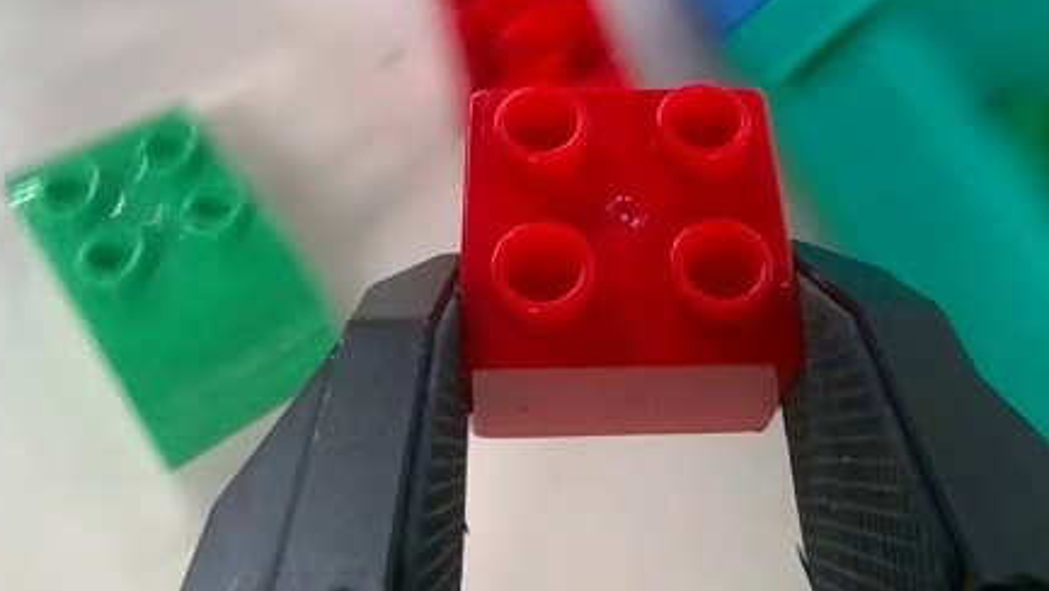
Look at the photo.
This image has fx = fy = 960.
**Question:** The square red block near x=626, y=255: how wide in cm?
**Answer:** Looks like 3.2 cm.

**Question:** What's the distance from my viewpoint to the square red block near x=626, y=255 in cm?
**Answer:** About 9.2 cm.

